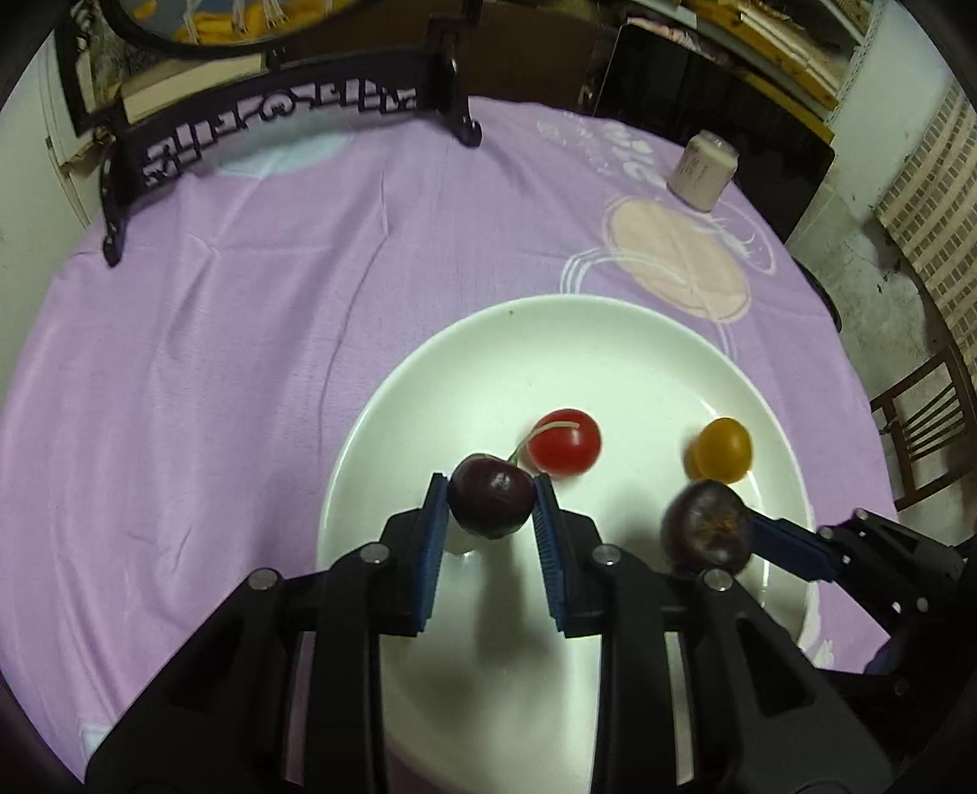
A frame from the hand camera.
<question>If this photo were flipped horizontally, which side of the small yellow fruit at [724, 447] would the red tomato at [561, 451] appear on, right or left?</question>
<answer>right</answer>
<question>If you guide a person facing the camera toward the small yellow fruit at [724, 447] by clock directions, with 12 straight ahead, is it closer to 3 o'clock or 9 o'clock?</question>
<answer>9 o'clock</answer>
